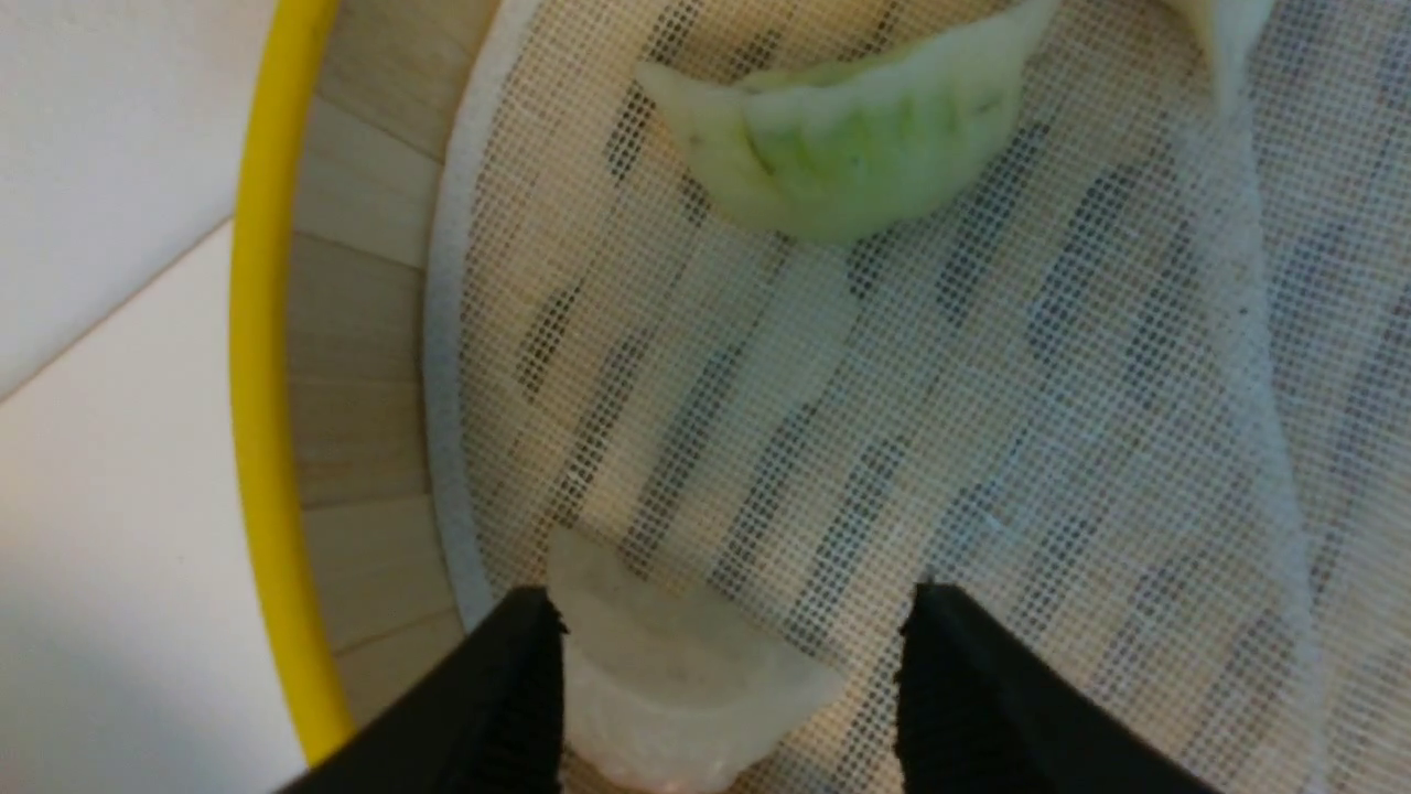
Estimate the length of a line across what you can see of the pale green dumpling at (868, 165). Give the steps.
Actual span ≈ 2.3 cm
Endpoints: (851, 61), (879, 232)
Span in the image = √((879 − 851)² + (232 − 61)²) = 173 px
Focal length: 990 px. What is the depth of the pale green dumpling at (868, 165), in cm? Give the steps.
Depth = focal length × actual span ÷ span in the image = 990 × 2.3 ÷ 173 = 13.2 cm
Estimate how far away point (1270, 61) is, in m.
0.13
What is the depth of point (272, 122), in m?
0.12
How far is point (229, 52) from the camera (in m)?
0.19
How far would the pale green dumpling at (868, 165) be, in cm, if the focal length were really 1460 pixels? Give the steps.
Depth = focal length × actual span ÷ span in the image = 1460 × 2.3 ÷ 173 = 19.4 cm
